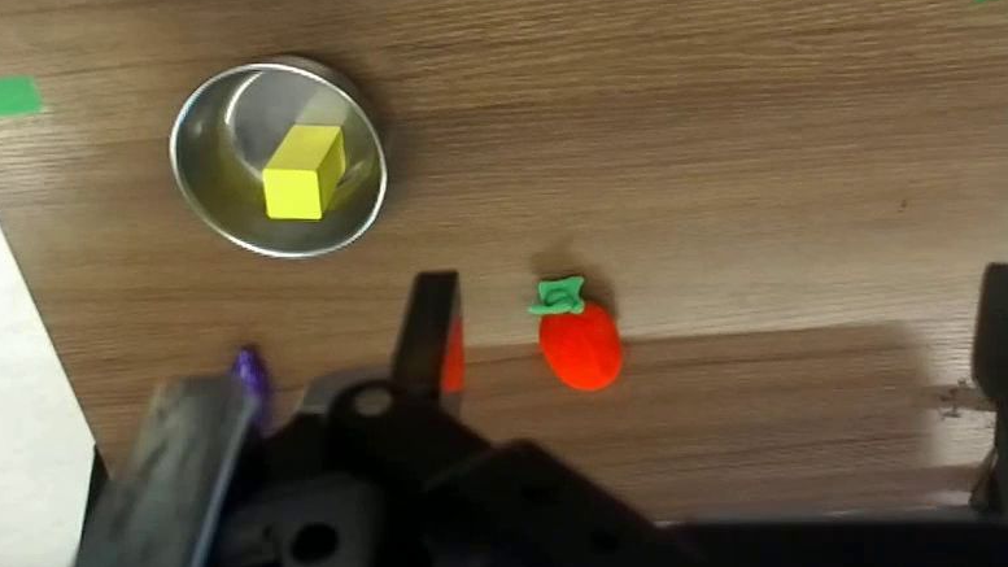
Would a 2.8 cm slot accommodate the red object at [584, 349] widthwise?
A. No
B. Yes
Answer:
A. No
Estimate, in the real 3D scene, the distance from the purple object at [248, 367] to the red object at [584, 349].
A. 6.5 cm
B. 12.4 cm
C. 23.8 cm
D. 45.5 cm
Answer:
C. 23.8 cm
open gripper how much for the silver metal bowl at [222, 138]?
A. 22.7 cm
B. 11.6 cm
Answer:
B. 11.6 cm
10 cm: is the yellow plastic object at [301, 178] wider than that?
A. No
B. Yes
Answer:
A. No
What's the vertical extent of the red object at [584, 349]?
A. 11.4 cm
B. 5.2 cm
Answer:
B. 5.2 cm
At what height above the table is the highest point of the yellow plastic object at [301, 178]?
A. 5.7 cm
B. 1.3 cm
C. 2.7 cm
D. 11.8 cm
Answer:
A. 5.7 cm
